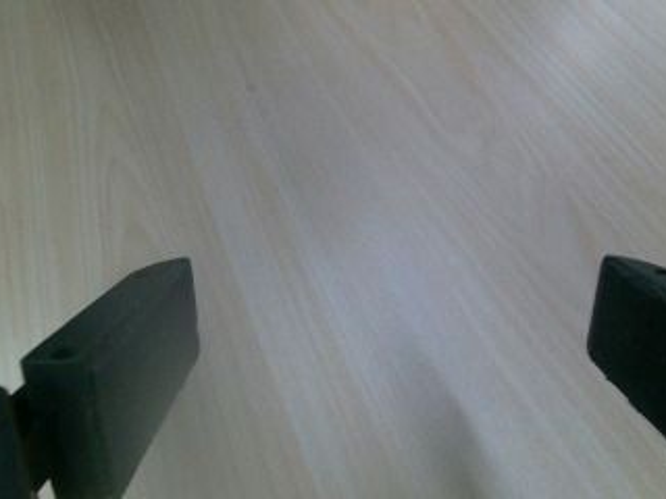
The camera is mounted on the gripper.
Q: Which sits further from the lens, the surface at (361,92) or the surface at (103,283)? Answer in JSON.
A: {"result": "surface at (361,92)"}
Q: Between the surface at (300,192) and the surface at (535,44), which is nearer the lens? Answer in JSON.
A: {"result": "surface at (300,192)"}
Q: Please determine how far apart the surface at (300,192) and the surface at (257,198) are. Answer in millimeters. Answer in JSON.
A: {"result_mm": 21}
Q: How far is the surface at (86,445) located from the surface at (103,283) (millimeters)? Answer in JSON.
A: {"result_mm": 151}
